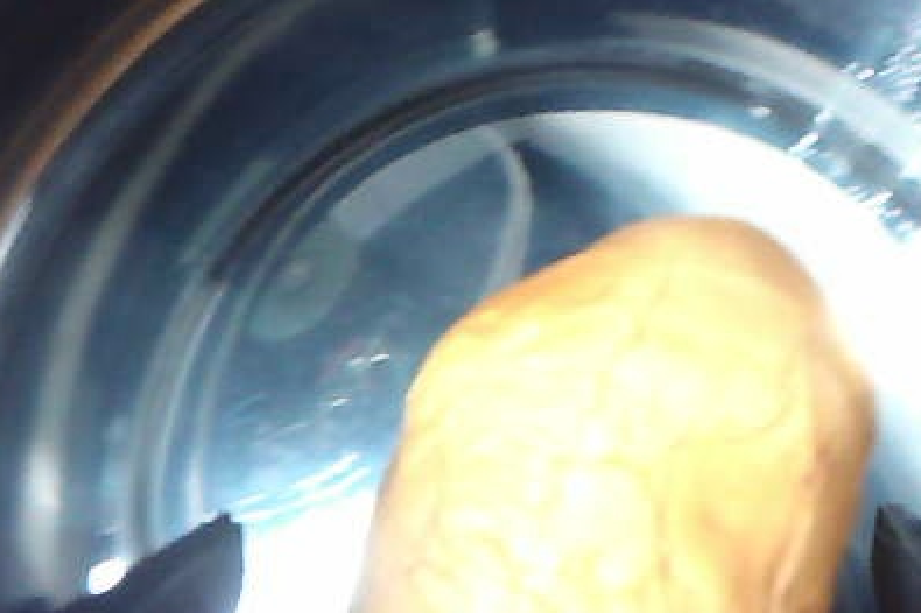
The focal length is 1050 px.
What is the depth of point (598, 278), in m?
0.10
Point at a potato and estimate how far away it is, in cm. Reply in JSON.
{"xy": [598, 553], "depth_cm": 8.9}
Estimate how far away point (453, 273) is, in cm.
16.8
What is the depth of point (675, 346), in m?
0.10
